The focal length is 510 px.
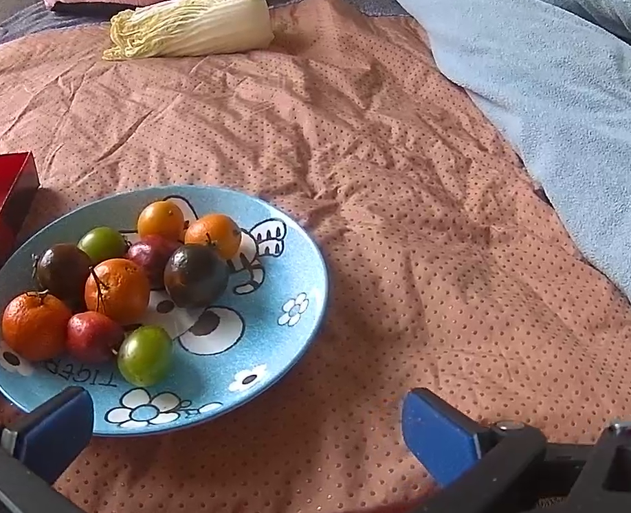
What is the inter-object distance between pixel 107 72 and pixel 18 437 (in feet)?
1.755

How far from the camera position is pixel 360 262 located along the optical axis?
0.322 metres

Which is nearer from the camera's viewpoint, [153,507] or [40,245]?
[153,507]

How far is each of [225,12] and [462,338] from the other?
440 mm

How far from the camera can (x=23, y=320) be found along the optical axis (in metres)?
0.241

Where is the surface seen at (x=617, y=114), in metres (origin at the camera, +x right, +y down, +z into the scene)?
(0.251, -0.116, 0.357)

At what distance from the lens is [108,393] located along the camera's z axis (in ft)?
0.807

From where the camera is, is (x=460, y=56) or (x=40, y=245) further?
(x=460, y=56)

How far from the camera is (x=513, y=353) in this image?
0.267 metres

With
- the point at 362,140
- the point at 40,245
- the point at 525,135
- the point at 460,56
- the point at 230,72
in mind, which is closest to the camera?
the point at 40,245

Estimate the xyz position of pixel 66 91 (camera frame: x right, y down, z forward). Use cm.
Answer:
(-26.9, -18.5, 49.7)

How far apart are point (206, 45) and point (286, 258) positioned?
348 millimetres

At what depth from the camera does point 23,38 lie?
2.027 ft

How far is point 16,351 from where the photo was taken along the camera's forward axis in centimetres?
24.4

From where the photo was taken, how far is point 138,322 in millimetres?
287

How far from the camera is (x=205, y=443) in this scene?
22.9cm

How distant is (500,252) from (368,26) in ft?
1.265

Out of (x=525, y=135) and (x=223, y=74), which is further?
(x=223, y=74)

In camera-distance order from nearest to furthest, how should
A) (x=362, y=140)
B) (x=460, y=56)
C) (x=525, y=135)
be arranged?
(x=525, y=135)
(x=362, y=140)
(x=460, y=56)

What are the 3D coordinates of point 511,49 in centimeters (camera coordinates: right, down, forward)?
(18.6, -19.0, 42.6)

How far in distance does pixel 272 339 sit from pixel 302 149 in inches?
7.60

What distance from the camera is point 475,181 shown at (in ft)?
1.324

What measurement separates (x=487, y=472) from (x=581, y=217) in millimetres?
303
